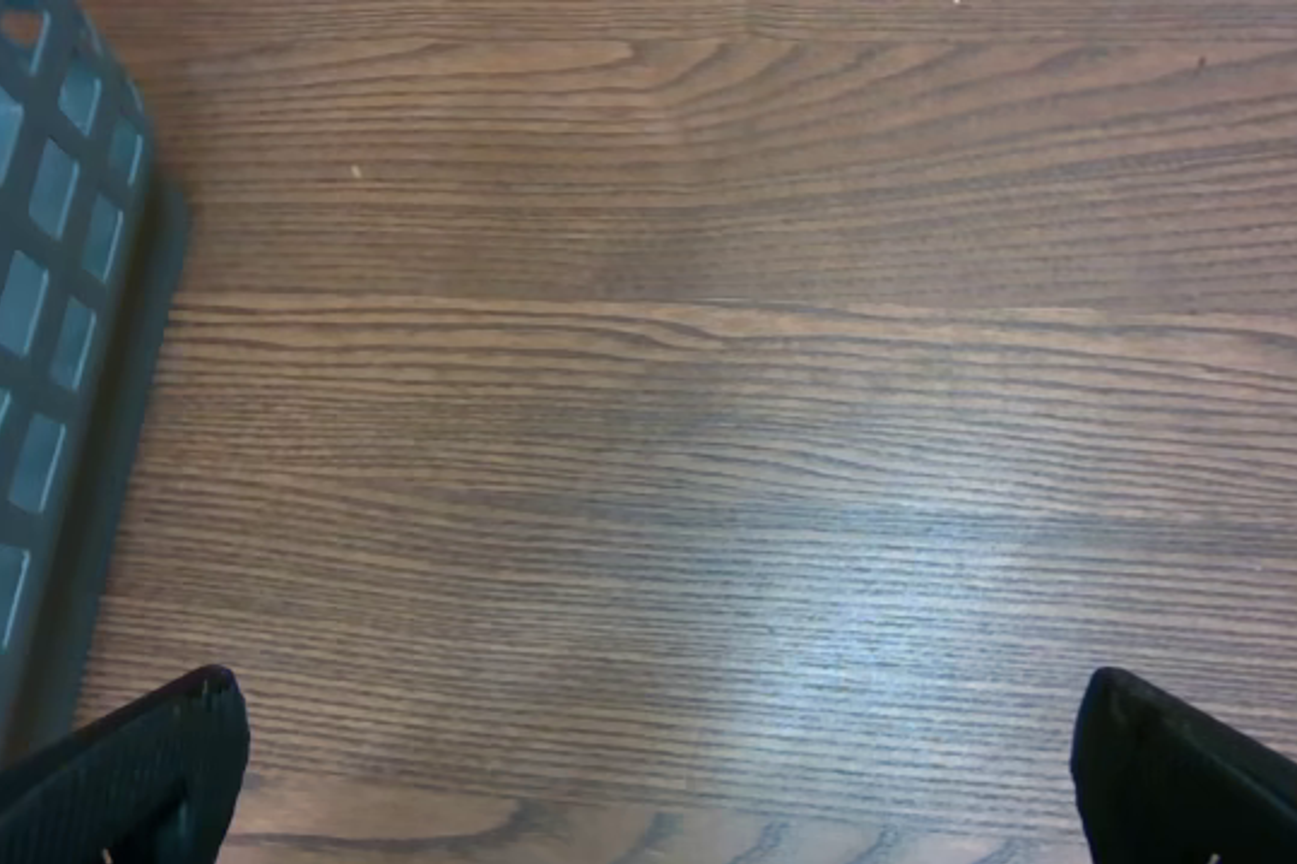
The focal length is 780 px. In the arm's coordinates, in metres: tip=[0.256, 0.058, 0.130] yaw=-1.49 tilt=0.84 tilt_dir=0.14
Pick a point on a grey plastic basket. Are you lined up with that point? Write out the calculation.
Grey plastic basket: pixel (27, 215)
Where the gripper would land, going straight down: (674, 732)
Offset right in the image ≈ -0.167 m
Offset up in the image ≈ 0.124 m
Image right, in the arm's axes = (cos(yaw), sin(yaw)) = (cos(-1.49), sin(-1.49)) = (0.081, -0.997)
Image up, in the arm's axes = (-sin(yaw), cos(yaw)) = (0.997, 0.081)
Move = offset right * image right + offset up * image up = -0.167 * (0.081, -0.997) + 0.124 * (0.997, 0.081) = (0.110, 0.177) m
New position = tip + move = (0.256, 0.058) + (0.110, 0.177) = (0.366, 0.235) m
Distance to move = sqrt(0.110^2 + 0.177^2) = 0.208 m
Lined up (within 0.02 m)? 0.208 >= 0.02, so no
